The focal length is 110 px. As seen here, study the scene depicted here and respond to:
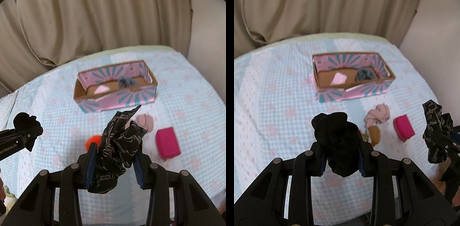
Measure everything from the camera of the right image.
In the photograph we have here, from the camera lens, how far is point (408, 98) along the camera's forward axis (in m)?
0.520

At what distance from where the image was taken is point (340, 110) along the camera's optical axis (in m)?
0.410

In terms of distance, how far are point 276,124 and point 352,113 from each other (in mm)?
296

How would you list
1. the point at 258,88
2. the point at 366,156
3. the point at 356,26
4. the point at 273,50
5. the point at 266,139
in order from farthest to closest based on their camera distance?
the point at 356,26
the point at 273,50
the point at 258,88
the point at 266,139
the point at 366,156

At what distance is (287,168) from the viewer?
0.064 m

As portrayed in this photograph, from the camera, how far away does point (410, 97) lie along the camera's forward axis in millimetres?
528

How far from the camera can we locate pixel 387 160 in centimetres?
7.1

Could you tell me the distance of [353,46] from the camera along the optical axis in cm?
64.2

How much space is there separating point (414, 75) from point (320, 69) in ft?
2.180

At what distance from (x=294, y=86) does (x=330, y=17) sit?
62.4 cm

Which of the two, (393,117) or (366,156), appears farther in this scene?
(393,117)

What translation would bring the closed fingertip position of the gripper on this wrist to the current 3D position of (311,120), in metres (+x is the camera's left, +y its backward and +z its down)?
(0.122, -0.235, -0.003)

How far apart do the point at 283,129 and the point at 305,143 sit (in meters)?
0.094

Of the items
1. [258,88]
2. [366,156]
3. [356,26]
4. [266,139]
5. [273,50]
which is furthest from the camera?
[356,26]

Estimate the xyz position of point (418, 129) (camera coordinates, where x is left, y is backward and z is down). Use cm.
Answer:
(-36.0, -44.2, 8.5)

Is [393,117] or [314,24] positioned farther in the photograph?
[314,24]

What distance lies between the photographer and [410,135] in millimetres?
376

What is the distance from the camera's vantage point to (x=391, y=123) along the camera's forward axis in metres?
0.430

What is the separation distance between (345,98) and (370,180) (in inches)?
12.57

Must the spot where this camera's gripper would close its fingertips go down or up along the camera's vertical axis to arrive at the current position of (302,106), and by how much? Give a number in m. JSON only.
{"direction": "up", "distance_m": 0.054}

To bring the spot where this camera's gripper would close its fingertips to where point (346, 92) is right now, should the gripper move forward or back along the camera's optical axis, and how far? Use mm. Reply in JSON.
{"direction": "forward", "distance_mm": 240}

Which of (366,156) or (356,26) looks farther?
(356,26)

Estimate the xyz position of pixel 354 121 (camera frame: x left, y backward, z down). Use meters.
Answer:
(-0.027, -0.400, 0.032)

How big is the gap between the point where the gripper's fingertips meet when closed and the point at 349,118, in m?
0.268

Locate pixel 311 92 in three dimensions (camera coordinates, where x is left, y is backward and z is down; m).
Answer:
(0.147, -0.416, -0.082)

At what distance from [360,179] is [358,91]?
316 millimetres

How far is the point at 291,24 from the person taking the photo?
1.516 ft
